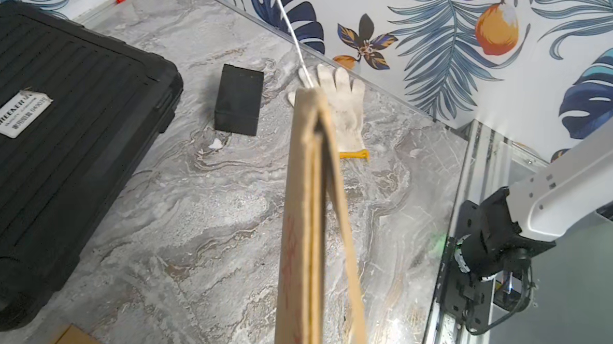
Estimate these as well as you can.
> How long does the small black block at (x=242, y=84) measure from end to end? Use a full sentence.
The real-world length of the small black block at (x=242, y=84) comes to approximately 4.2 inches.
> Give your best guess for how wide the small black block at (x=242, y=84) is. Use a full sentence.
To fit around the small black block at (x=242, y=84), the fingers should spread 2.7 inches.
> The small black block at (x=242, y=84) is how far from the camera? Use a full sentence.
The z-distance from the camera to the small black block at (x=242, y=84) is 23.2 inches.
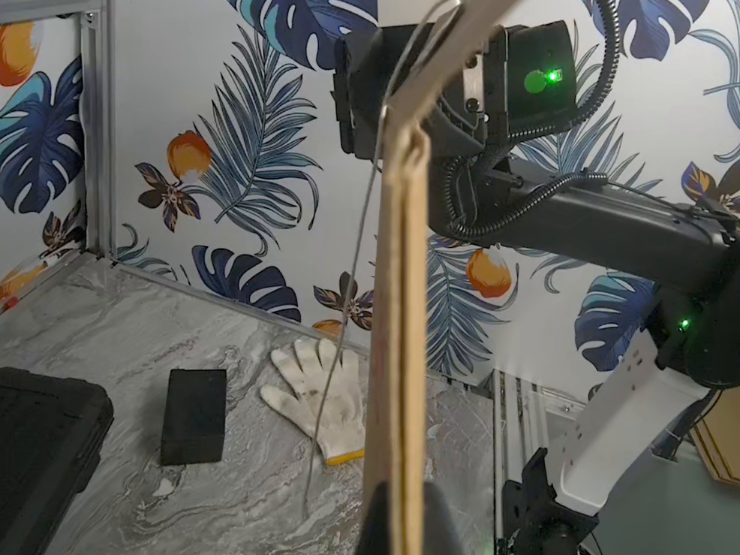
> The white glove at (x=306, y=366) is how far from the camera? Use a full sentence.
The z-distance from the camera to the white glove at (x=306, y=366) is 30.6 inches.
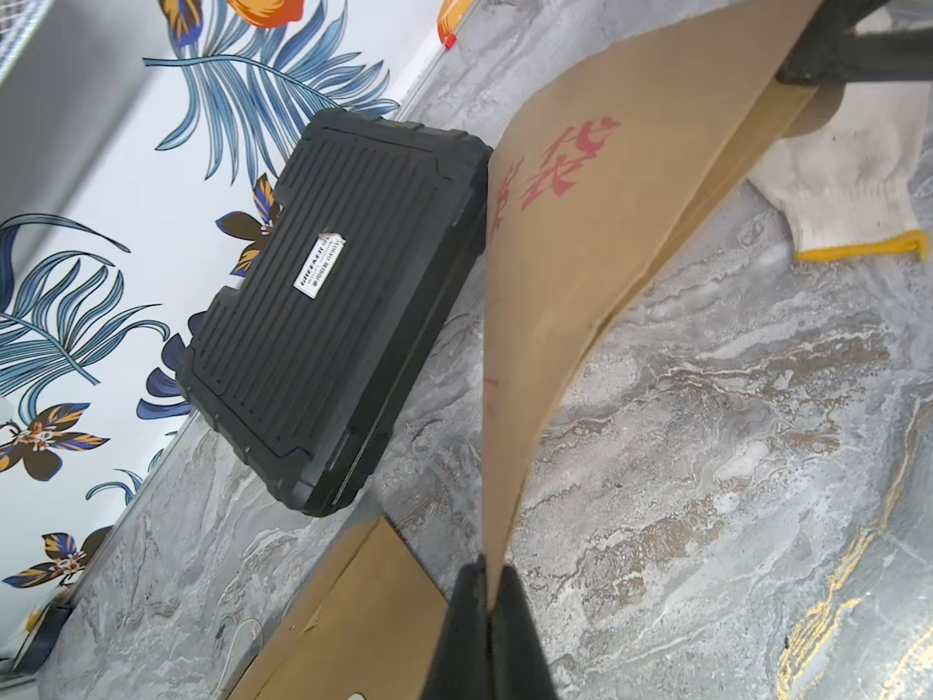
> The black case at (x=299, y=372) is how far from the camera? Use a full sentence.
The z-distance from the camera to the black case at (x=299, y=372) is 15.6 inches.
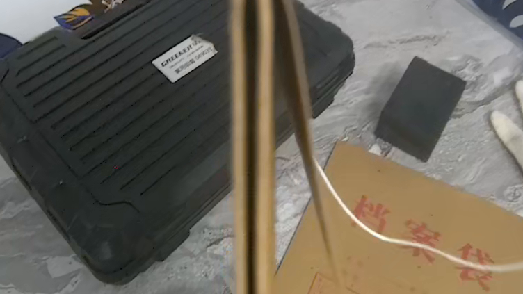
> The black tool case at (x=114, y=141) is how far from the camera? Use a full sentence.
The z-distance from the camera to the black tool case at (x=114, y=141) is 17.8 inches.
